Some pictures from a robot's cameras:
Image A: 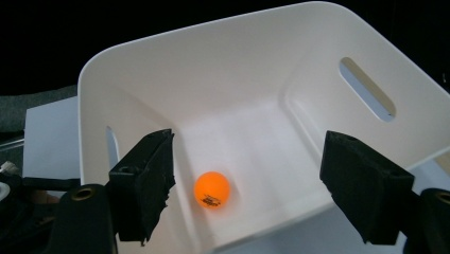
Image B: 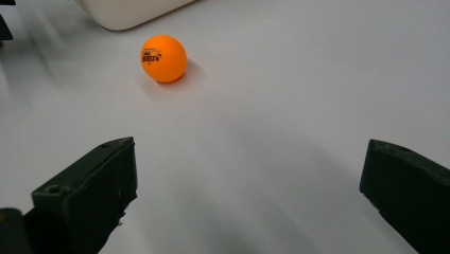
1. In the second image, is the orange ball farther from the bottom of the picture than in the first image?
Yes.
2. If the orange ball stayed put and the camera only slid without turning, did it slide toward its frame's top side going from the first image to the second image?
No.
